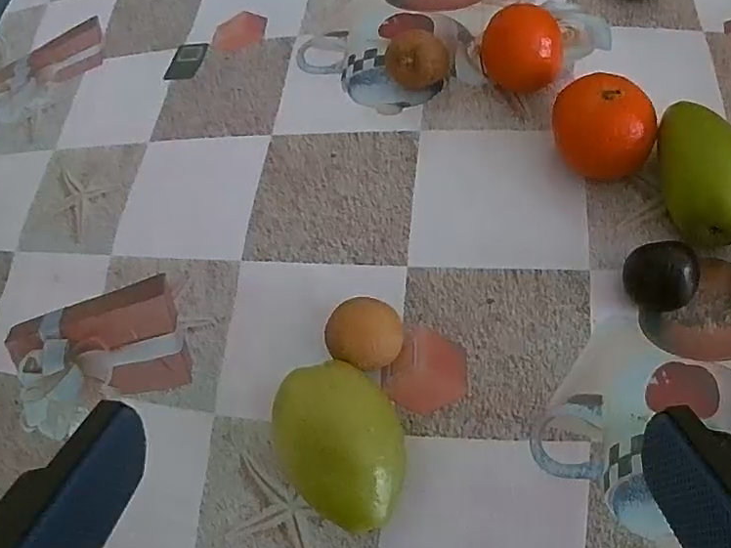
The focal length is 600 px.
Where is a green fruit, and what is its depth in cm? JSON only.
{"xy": [337, 435], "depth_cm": 16.5}
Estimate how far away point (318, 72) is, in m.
0.28
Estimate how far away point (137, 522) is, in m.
0.19
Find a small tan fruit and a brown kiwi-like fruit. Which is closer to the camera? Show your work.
Small tan fruit: at (365, 333), depth: about 19.2 cm
Brown kiwi-like fruit: at (418, 60), depth: about 24.1 cm
Comparison: 19.2 < 24.1
Answer: small tan fruit
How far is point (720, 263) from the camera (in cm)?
19.9
